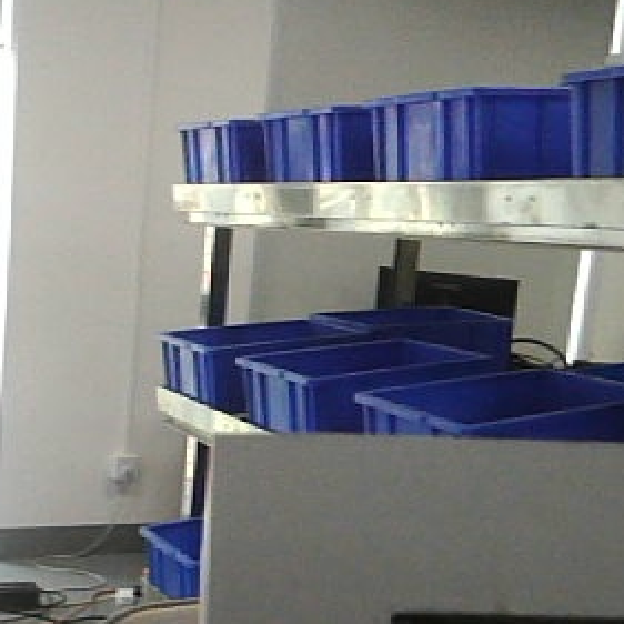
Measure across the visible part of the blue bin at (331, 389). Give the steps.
Real size ≈ 51.6 cm
Opposite edges: (247, 400), (483, 372)
Size in pixels = √((483 - 247)² + (400 - 372)²) = 238 px
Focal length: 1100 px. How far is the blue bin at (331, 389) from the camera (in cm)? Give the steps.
Depth = focal length · real size / size in pixels = 1100 · 51.6 / 238 = 238.5 cm
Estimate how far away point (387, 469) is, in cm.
10.5
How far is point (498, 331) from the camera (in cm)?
292.0
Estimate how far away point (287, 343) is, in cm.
271.9
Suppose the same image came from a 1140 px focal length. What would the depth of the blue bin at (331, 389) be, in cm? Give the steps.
Depth = focal length · real size / size in pixels = 1140 · 51.6 / 238 = 247.2 cm
